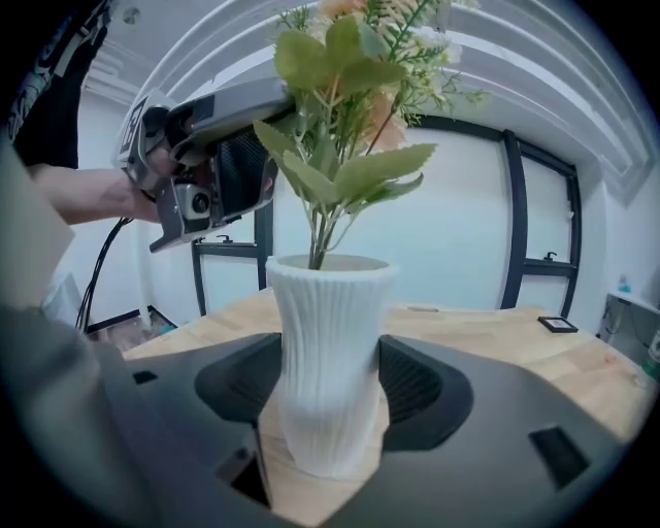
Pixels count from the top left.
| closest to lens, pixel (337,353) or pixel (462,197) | pixel (337,353) |
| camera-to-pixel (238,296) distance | 1.205 m |
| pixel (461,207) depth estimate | 0.743 m |
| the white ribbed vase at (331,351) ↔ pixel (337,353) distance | 0.004 m |
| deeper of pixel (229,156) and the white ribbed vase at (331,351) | pixel (229,156) |
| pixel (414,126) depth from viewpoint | 0.725 m |
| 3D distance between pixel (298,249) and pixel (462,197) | 1.097 m |
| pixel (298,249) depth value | 1.033 m |
